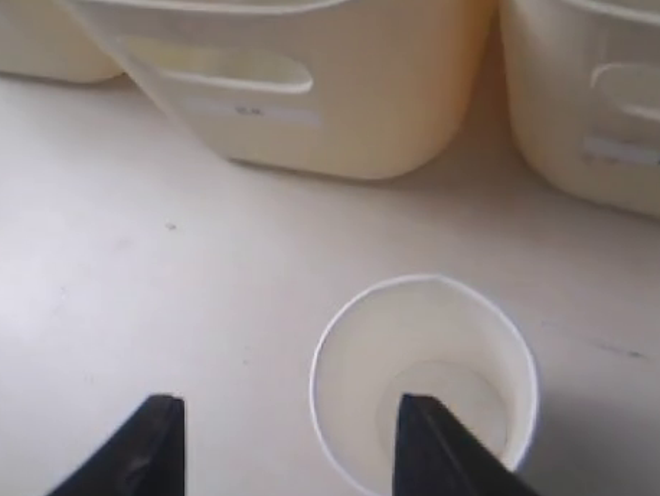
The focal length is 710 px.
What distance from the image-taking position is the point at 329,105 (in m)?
0.273

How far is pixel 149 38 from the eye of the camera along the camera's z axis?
25.5 centimetres

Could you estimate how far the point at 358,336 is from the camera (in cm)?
25.6

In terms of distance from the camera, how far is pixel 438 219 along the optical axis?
33.3 cm

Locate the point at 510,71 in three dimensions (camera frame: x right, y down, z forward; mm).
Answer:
(68, -66, 273)

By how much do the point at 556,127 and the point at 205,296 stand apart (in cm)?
17.8

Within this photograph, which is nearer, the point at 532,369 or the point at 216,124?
the point at 532,369

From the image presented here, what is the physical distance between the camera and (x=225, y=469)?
0.311m

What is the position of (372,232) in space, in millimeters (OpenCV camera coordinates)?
(20, -7, 338)

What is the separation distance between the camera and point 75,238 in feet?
1.242

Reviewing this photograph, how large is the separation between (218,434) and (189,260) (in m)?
0.090

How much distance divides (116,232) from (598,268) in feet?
0.778

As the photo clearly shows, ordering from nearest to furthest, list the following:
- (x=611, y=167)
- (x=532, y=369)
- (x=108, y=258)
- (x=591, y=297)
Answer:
1. (x=532, y=369)
2. (x=611, y=167)
3. (x=591, y=297)
4. (x=108, y=258)

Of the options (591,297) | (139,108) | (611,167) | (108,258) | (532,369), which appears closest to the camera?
(532,369)

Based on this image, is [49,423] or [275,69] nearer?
[49,423]

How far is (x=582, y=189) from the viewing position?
303mm

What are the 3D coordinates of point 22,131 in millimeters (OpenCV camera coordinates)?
(-183, -69, 418)

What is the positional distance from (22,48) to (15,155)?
0.063 metres

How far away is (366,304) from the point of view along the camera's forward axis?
0.244 metres

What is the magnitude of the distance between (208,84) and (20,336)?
17.7 cm

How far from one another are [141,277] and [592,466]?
0.223 m

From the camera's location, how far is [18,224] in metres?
0.392

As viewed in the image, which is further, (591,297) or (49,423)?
(49,423)
